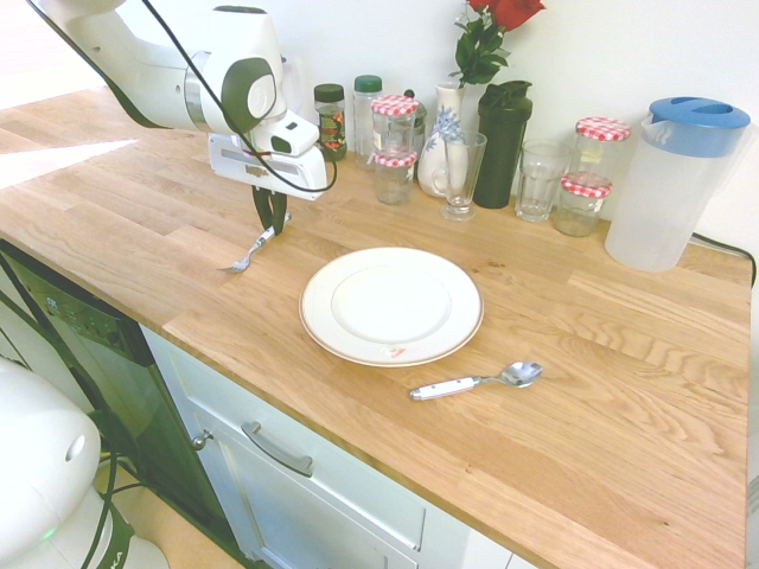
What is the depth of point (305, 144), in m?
0.663
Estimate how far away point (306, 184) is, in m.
0.695
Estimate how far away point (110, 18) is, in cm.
48.1
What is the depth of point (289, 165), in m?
0.693
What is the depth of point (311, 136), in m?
0.675
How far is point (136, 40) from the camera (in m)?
0.536
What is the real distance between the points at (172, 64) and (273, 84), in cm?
11.8
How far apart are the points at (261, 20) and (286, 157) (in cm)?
17.1
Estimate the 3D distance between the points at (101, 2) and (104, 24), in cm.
12.9
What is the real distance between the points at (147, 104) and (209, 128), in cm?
7.4
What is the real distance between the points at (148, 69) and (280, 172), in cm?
21.8
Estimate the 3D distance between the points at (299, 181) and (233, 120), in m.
0.165
